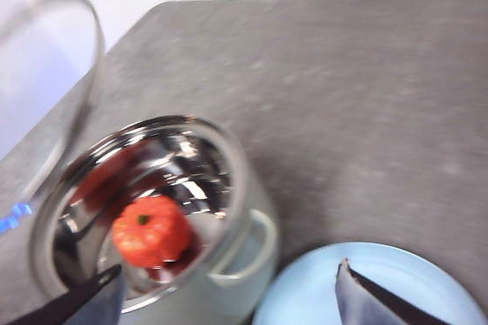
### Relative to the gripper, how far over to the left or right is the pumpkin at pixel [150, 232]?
left: 3.1 inches

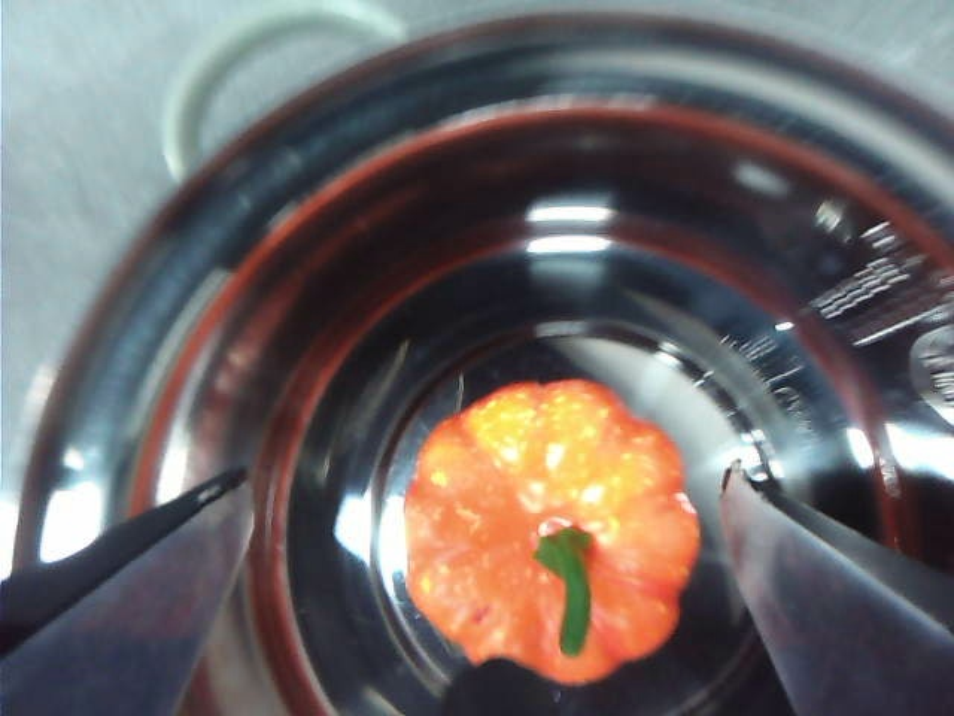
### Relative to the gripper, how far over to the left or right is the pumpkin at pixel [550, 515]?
right: 0.6 inches

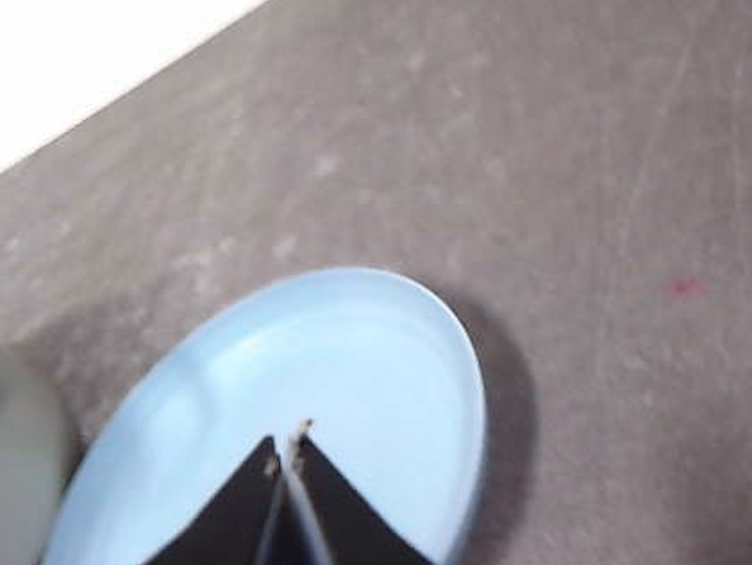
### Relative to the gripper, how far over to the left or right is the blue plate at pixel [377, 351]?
right: 1.5 inches

